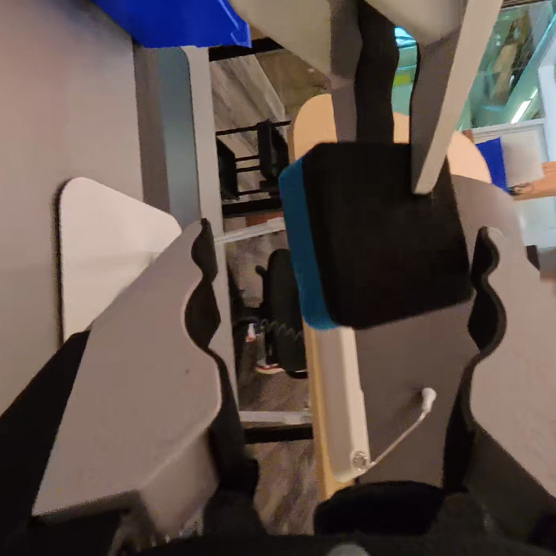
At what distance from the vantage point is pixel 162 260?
11.5 cm

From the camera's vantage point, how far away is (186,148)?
1.693ft

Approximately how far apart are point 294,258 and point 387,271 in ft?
0.084

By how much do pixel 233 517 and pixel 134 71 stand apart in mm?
449

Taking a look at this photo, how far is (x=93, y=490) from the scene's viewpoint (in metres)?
0.067

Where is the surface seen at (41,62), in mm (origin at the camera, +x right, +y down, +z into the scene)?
(-152, -144, 319)

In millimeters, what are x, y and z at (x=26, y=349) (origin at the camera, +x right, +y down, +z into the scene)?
(-139, 40, 279)

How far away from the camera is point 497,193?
0.433m

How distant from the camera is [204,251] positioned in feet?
0.401

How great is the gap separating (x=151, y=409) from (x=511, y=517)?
0.193 ft

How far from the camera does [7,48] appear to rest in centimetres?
29.4

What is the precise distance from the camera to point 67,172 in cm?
32.9

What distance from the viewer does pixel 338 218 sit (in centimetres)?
11.1

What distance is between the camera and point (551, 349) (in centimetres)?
7.8

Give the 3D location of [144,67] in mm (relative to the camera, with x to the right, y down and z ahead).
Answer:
(-124, -204, 448)
